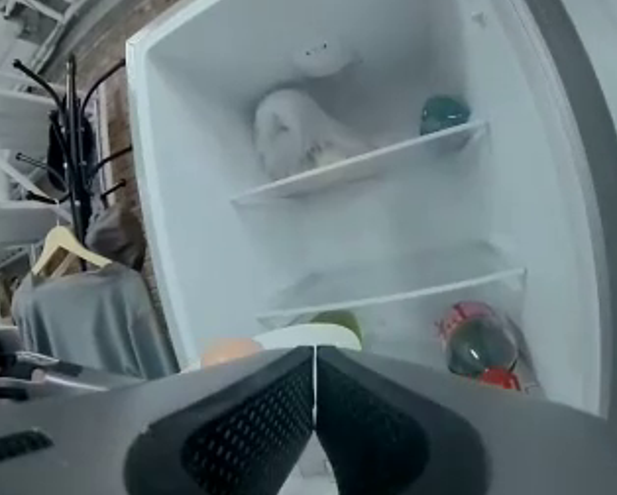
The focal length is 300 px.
Which is farther away in this picture, point x=348, y=442 or point x=122, y=93? Point x=122, y=93
What's the distance to point x=537, y=325 from the camera position? No need to be exact. Approx. 33 centimetres
Is point x=327, y=407 at less than 7 centimetres from the camera? Answer yes or no. No
